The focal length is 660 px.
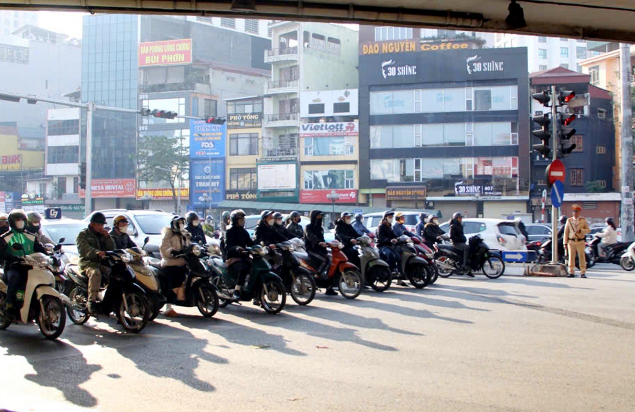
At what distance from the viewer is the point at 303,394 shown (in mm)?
5750

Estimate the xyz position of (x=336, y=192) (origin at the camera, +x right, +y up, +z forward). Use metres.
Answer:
(1.43, 1.06, 50.72)

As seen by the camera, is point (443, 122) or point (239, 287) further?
point (443, 122)

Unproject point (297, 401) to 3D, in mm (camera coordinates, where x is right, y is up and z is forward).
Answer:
(-170, -1644, 5543)

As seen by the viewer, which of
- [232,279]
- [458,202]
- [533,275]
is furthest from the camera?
[458,202]

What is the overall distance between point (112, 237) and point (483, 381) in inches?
242

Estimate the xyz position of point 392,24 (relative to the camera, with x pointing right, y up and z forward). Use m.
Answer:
(1.17, 2.83, 10.23)

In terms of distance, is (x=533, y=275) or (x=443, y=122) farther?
(x=443, y=122)

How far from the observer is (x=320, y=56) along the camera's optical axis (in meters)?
57.2

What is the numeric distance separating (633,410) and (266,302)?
6099 millimetres

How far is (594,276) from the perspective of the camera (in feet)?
55.4

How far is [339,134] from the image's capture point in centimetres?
5122

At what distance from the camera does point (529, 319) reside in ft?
31.9

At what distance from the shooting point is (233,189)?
5666 centimetres

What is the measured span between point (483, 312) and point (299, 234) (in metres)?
6.32

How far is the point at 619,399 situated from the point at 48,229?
1192 centimetres

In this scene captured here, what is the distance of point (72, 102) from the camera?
22.8m

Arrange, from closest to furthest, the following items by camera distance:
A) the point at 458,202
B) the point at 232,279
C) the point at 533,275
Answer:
the point at 232,279, the point at 533,275, the point at 458,202

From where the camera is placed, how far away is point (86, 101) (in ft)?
224

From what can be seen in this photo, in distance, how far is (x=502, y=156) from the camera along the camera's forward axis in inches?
1876

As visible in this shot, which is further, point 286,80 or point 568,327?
point 286,80

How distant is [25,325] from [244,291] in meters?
3.27

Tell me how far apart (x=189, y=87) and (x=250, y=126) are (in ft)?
36.9
